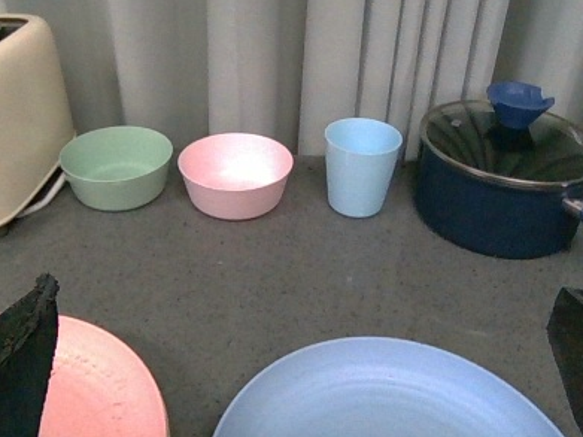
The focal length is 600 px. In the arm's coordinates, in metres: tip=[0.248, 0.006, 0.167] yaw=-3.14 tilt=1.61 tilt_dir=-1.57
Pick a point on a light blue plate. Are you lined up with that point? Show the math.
Light blue plate: at (358, 428)
Spot straight below the gripper: below the image
Gap right in the image ≈ 0.054 m
Gap up in the image ≈ 0.185 m
Image right, in the arm's axes = (cos(yaw), sin(yaw)) = (cos(-3.14), sin(-3.14)) = (-1.000, -0.002)
Image up, in the arm's axes = (-sin(yaw), cos(yaw)) = (0.002, -1.000)
Move = gap right × image right + gap up × image up = 0.054 × (-1.000, -0.002) + 0.185 × (0.002, -1.000) = (-0.054, -0.185) m
New position = tip + move = (0.248, 0.006) + (-0.054, -0.185) = (0.194, -0.179) m
Distance to move = √((-0.054)² + (-0.185)²) = 0.193 m
Lined up (within 0.02 m)? 0.193 ≥ 0.02, so no
